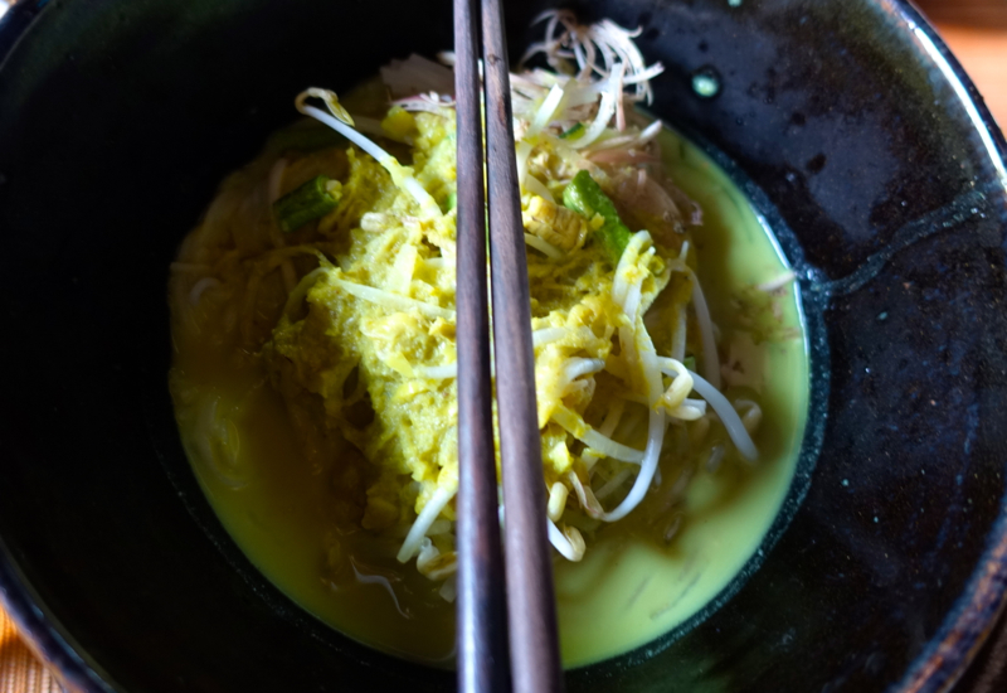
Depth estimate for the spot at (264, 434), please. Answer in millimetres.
163 millimetres
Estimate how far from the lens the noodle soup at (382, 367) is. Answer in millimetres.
154 millimetres
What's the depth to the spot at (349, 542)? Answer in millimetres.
158 millimetres
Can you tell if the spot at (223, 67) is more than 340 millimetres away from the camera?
No
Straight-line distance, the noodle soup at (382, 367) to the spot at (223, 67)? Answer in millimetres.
73 millimetres
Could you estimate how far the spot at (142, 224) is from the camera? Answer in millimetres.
161 millimetres
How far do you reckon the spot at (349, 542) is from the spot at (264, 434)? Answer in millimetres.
28 millimetres
